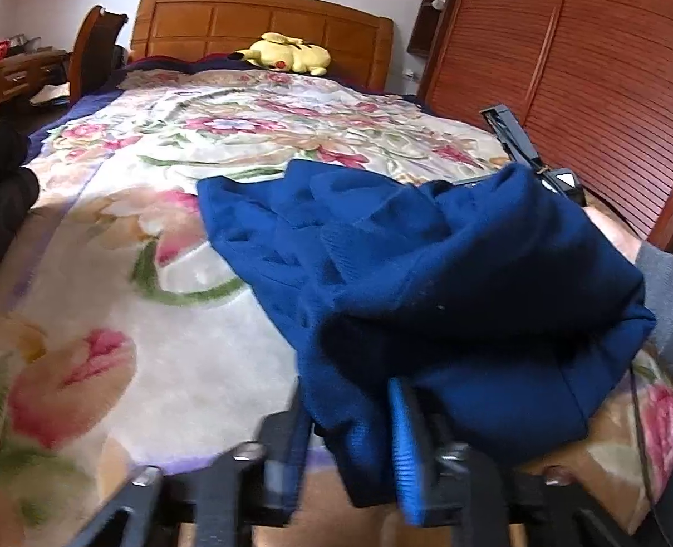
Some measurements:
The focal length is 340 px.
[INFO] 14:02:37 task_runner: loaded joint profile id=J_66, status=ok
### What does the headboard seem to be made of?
Wood

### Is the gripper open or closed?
Open

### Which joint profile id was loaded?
The loaded joint profile id was J_66.

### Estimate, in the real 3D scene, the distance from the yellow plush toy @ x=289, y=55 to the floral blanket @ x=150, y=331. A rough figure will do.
Somewhere around 161 centimetres.

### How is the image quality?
The scene is fairly well lit, but the image looks somewhat soft and the gripper is blurry.

